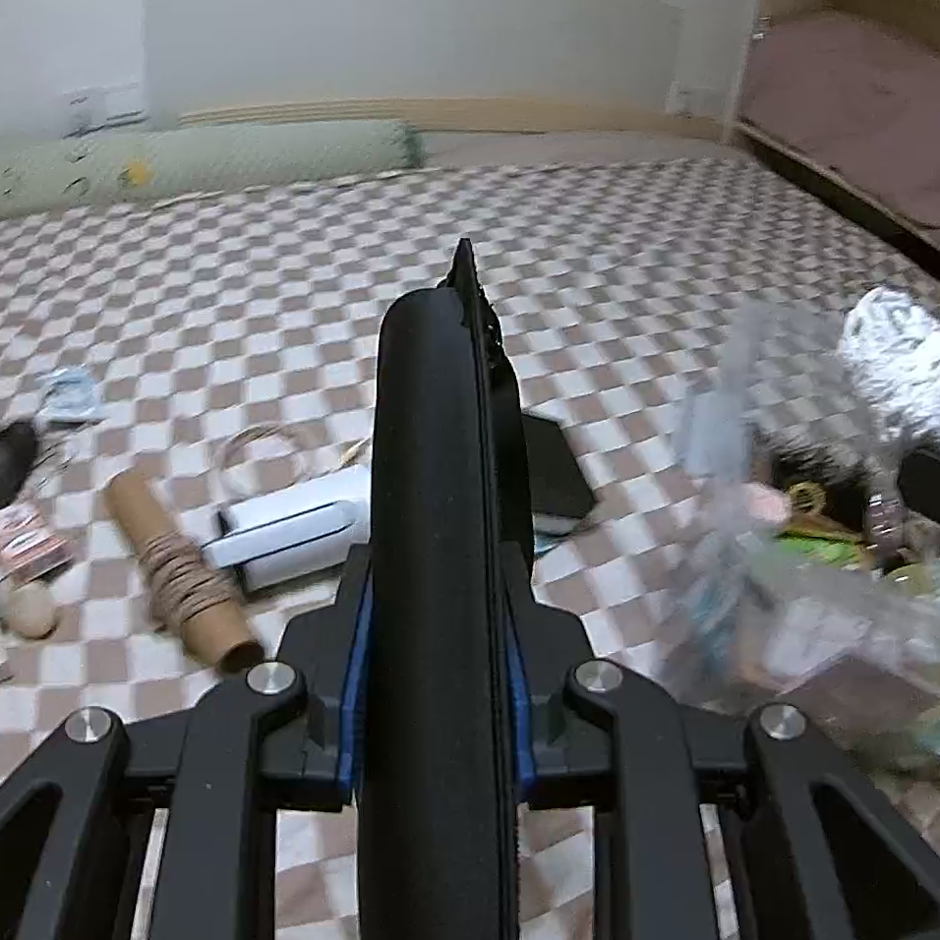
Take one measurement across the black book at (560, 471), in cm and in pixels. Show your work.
Actual span: about 10.1 cm
Endpoints: (556, 420), (567, 537)
Span in pixels = sqrt((567 - 556)^2 + (537 - 420)^2) = 118 px
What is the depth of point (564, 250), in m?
0.85
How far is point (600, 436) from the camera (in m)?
0.57
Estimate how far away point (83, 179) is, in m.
0.86
